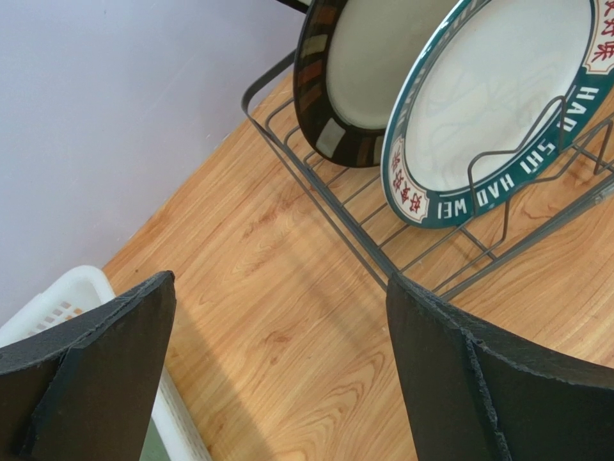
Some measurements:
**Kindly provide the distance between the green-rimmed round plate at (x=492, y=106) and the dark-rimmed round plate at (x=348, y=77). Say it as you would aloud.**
one hundred two millimetres

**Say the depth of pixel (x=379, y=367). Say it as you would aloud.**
three hundred forty-one millimetres

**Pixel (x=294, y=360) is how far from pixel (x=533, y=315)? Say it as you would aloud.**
one hundred ninety-four millimetres

